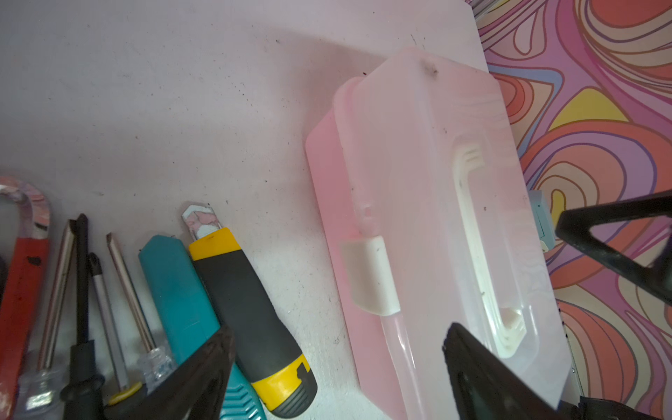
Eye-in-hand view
Between the point at (251, 286) and the point at (272, 155), the one that comes first in depth is the point at (251, 286).
Between the point at (222, 284) and the point at (477, 309), the one that lies farther from the camera is the point at (222, 284).
Seen from the camera, the point at (475, 349) lies at a depth of 78 mm.
